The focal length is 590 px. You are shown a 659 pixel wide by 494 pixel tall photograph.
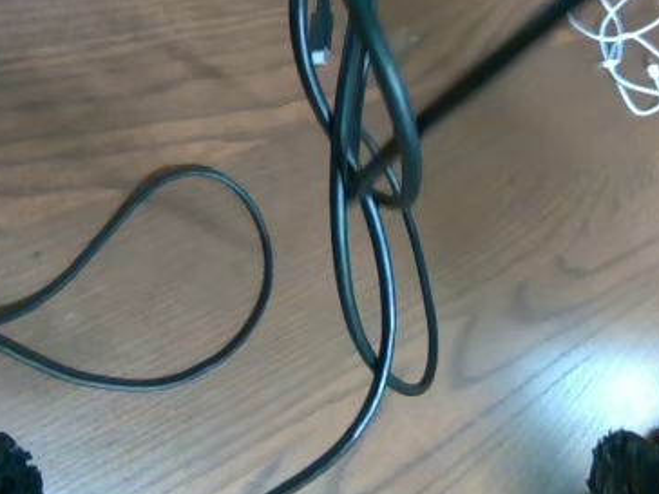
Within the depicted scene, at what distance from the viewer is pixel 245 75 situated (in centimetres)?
39.1

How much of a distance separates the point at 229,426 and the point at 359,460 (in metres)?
0.096

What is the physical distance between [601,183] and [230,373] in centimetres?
45.2

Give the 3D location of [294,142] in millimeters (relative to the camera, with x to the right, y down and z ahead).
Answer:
(-24, -71, 402)

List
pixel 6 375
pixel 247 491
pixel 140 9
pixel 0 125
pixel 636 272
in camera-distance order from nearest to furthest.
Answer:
pixel 6 375 → pixel 0 125 → pixel 247 491 → pixel 140 9 → pixel 636 272

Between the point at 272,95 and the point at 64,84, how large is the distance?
0.440 feet

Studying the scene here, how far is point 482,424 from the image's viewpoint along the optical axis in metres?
0.448

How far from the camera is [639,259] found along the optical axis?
623 millimetres

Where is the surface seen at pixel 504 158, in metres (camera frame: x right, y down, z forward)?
(0.154, -0.078, 0.527)

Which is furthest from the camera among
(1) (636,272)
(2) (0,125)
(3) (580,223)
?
(1) (636,272)

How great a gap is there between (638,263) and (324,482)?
1.422ft

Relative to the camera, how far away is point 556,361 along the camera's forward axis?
513 mm

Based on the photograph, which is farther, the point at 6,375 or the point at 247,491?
the point at 247,491

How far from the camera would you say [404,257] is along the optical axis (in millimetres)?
438

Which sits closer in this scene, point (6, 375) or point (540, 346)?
point (6, 375)

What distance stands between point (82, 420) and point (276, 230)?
16.0 centimetres

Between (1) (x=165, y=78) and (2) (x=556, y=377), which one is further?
(2) (x=556, y=377)

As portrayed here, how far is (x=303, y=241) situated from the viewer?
15.33 inches

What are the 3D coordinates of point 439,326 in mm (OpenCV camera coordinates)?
(82, 60, 443)

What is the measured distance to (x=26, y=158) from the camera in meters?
0.302

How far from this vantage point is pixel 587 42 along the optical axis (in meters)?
0.652

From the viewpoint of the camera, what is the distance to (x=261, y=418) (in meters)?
0.348

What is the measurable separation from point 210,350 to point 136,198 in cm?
9.7
